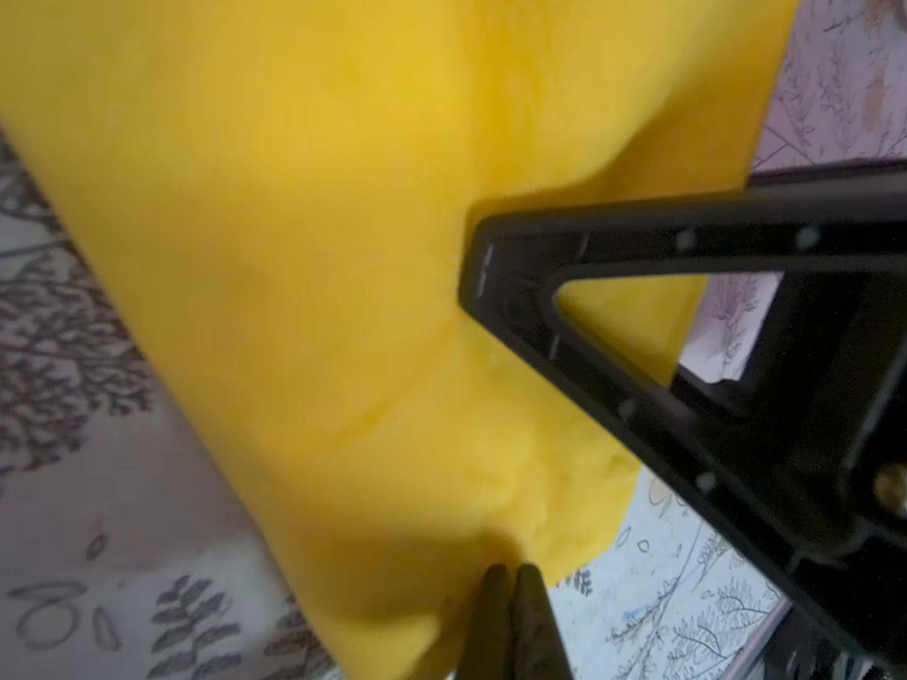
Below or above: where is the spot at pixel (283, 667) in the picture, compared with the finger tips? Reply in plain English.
The spot at pixel (283, 667) appears below the finger tips in the picture.
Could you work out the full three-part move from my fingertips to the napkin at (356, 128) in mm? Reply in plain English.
21 millimeters to the left, 75 millimeters up and 12 millimeters forward, gripper frame.
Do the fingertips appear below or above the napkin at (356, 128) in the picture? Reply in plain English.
The fingertips appear below the napkin at (356, 128) in the picture.
